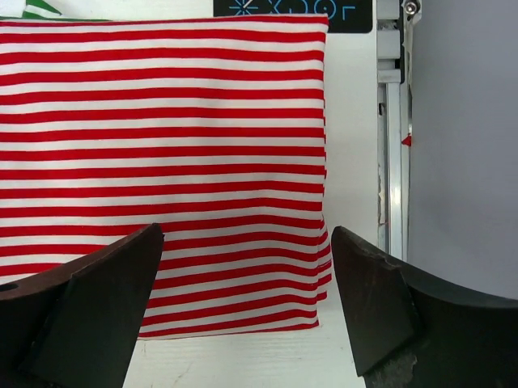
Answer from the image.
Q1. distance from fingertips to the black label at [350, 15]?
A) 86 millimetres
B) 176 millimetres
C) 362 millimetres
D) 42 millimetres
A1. B) 176 millimetres

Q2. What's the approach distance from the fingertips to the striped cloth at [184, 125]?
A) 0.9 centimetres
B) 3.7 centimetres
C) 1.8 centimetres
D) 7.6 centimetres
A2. D) 7.6 centimetres

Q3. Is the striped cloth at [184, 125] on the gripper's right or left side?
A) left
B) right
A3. A) left

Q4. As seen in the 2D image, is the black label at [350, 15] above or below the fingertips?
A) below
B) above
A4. B) above

